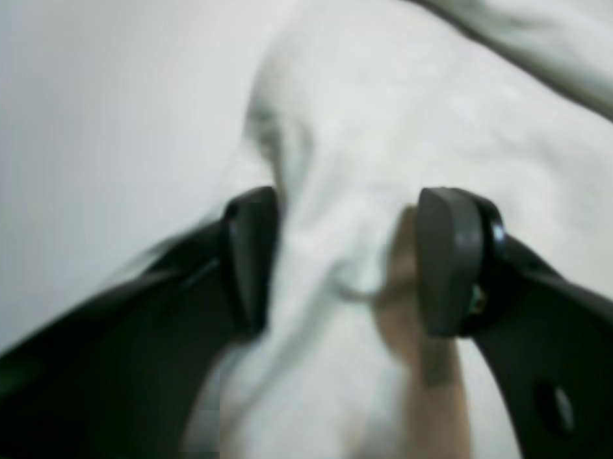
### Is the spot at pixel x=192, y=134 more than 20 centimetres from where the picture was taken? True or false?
false

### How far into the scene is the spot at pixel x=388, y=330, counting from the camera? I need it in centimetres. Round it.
It's about 11 centimetres away.

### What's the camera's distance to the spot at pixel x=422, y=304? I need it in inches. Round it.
It's roughly 4 inches from the lens.

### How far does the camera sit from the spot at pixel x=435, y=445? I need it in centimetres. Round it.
Maybe 11 centimetres.

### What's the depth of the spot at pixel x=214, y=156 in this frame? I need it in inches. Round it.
Maybe 6 inches.

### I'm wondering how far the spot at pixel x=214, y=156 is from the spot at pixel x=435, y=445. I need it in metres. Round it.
I get 0.13 metres.

